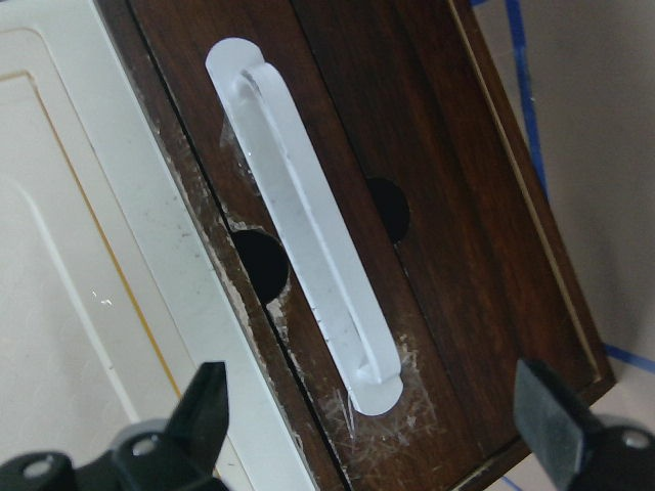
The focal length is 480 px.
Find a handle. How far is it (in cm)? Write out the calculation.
Pixel: (308, 277)
Edges: (229, 37), (389, 409)
Apparent span = sqrt((389 - 229)**2 + (409 - 37)**2) = 405 px
True span ~ 20.8 cm
Depth = focal length * true span / apparent span = 480 * 20.8 / 405 = 24.7 cm
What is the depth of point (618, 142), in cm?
25.1
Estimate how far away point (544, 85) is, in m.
0.274
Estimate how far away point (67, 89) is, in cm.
22.0
